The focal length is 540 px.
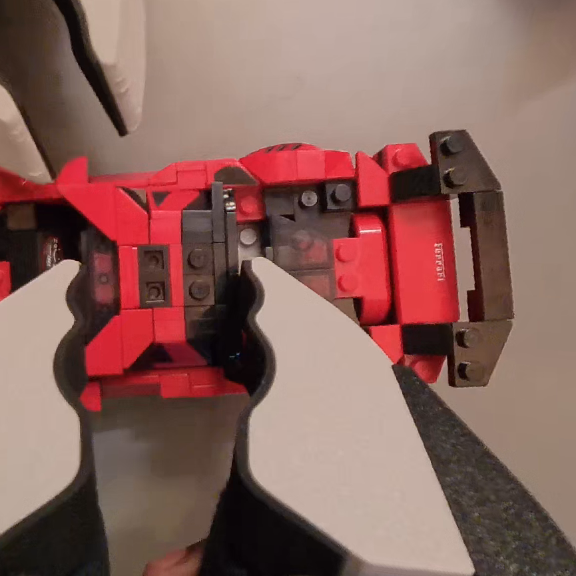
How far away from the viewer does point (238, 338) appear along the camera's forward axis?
0.462 ft

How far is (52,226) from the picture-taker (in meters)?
0.14

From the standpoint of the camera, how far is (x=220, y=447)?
0.568 feet

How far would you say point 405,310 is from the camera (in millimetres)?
153

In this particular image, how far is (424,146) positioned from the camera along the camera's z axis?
191mm

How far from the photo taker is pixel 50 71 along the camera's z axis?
0.17 meters

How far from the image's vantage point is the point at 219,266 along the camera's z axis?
14.0 centimetres

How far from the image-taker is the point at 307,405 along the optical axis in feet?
0.29

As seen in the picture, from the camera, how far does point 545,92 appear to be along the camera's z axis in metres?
0.20
